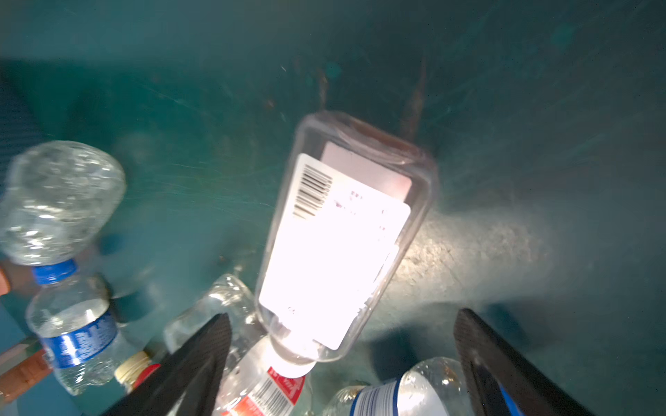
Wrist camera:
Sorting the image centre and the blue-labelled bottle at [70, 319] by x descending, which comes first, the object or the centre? the centre
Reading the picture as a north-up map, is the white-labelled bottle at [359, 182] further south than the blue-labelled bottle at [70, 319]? no
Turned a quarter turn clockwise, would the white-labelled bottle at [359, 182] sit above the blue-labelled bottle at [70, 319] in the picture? no
